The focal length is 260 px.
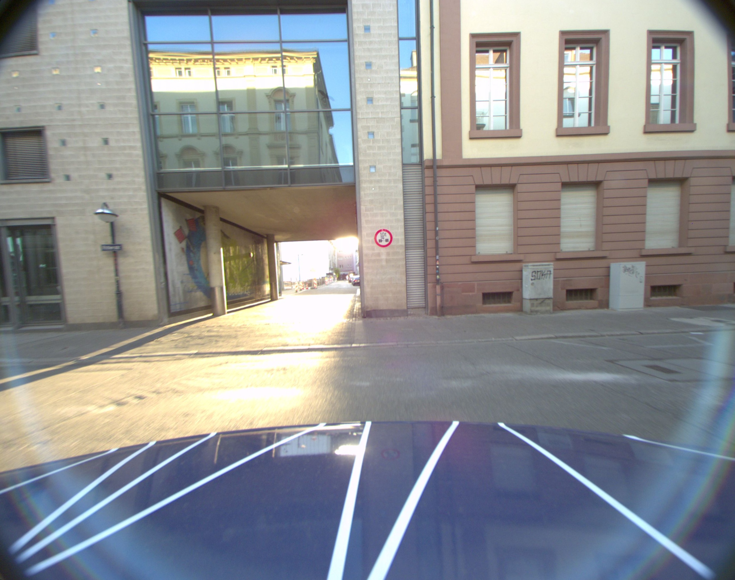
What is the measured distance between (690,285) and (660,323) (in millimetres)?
2861

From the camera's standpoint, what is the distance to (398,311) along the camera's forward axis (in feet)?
26.6

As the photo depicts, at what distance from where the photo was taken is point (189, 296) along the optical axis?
9.36 m

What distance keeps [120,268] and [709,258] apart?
18.3 m

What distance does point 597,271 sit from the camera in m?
8.11

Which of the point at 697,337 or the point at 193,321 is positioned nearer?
the point at 697,337

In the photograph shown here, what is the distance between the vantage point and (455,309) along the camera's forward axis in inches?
317

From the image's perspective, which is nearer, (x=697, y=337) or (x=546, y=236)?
(x=697, y=337)

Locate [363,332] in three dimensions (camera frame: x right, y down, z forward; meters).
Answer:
(-0.16, 1.08, 7.16)

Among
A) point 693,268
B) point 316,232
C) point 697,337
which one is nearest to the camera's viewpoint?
point 697,337

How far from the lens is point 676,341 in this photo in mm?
5679

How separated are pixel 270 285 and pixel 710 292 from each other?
19137mm

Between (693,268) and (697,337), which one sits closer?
(697,337)

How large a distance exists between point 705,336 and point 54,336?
676 inches

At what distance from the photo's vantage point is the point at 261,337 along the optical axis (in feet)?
22.6

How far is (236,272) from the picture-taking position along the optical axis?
1288 centimetres

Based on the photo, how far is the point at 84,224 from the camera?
7.62 meters

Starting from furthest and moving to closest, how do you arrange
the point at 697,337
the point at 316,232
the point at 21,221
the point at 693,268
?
the point at 316,232
the point at 693,268
the point at 21,221
the point at 697,337

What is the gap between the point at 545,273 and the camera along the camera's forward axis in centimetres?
767

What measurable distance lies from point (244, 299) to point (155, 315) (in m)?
5.86

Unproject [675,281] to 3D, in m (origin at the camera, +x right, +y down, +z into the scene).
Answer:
(9.72, -0.35, 8.18)

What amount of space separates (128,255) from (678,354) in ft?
44.4

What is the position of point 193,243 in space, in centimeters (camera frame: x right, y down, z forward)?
(-657, -187, 969)
